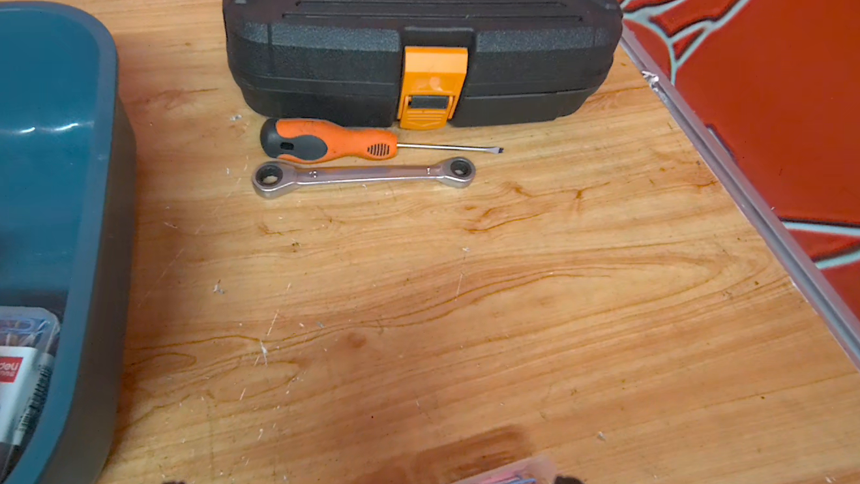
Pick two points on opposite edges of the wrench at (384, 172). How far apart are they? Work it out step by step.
True size ≈ 14.1 cm
Edges: (252, 180), (475, 168)
Apparent size = √((475 − 252)² + (180 − 168)²) = 223 px
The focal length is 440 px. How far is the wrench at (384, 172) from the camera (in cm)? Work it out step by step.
Depth = focal length × true size ÷ apparent size = 440 × 14.1 ÷ 223 = 27.8 cm
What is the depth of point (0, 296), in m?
0.223
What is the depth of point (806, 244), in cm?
33.1
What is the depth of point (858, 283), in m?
0.304
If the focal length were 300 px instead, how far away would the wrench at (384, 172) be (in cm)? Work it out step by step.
Depth = focal length × true size ÷ apparent size = 300 × 14.1 ÷ 223 = 19.0 cm
